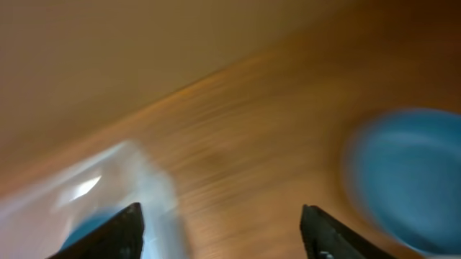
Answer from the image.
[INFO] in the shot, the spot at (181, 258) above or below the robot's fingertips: below
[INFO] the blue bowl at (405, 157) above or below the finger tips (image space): above
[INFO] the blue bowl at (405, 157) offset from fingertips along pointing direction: 24.4 centimeters
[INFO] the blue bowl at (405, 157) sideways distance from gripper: 27.8 centimeters to the right
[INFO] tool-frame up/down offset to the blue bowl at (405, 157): 12.1 centimeters down
